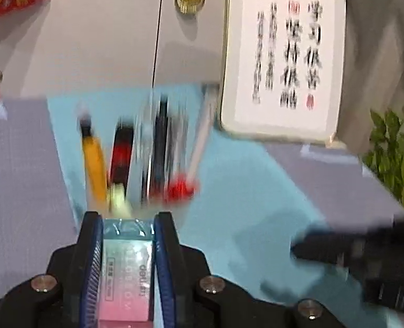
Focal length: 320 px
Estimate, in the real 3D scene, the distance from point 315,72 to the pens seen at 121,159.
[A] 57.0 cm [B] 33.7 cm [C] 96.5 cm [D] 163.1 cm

[B]

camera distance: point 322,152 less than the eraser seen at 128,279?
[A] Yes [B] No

[B]

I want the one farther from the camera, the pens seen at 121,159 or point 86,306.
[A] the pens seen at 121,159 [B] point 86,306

[A]

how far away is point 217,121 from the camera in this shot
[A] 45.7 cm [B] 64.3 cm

[A]

